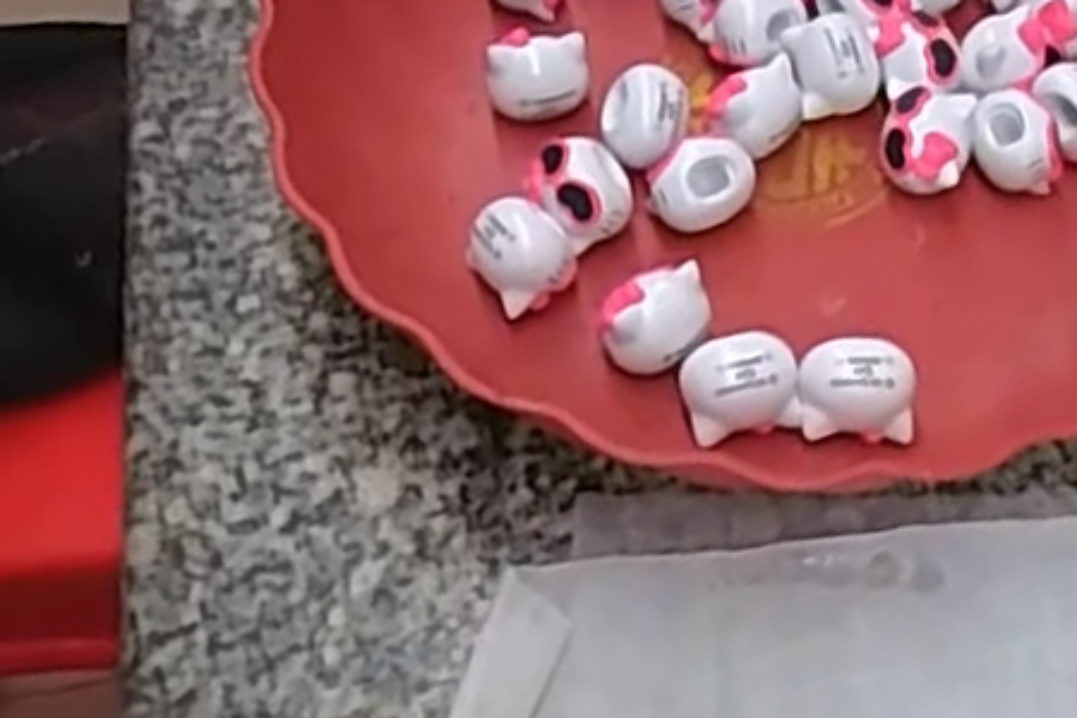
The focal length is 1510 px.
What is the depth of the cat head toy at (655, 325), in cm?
34.5
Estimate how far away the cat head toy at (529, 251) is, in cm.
35.2
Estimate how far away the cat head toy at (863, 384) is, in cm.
33.5
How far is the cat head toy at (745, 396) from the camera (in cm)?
33.5
